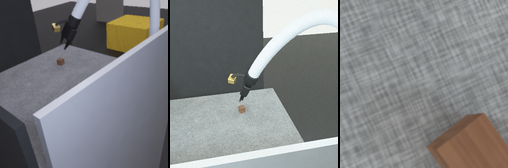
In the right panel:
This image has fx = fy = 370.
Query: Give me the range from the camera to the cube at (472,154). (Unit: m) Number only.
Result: 0.177
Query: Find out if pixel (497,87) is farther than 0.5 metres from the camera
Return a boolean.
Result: False
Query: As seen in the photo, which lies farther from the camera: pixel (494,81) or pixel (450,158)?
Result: pixel (494,81)
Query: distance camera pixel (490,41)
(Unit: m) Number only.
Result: 0.217
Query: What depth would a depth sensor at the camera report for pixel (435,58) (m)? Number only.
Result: 0.210
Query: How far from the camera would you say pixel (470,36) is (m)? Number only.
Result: 0.215
